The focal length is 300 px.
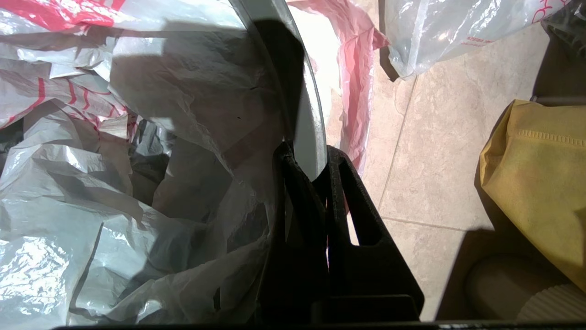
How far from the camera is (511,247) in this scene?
1.713 ft

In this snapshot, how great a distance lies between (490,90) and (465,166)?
121 mm

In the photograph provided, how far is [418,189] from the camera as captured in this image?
45.7 centimetres

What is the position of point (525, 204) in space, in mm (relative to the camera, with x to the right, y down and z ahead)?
(331, 55, 419)

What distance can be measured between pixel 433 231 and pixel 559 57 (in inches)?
13.12

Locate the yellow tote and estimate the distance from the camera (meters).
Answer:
[530,174], 0.408 meters

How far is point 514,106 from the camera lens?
0.452 m

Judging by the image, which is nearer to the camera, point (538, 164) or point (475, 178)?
point (538, 164)

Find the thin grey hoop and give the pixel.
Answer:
[305,106]

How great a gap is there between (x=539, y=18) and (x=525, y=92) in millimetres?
128

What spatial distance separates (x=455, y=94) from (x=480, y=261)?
29.4 cm

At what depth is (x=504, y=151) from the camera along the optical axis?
43.9 cm

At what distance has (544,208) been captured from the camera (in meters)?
0.402

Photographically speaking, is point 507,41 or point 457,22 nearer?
point 457,22

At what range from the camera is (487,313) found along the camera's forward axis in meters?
0.475

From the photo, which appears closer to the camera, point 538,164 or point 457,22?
point 457,22

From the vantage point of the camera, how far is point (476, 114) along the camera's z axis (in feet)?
1.483

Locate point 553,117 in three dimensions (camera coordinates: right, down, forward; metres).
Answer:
(0.343, -0.065, 0.389)

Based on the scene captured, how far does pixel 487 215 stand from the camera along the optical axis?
0.499m
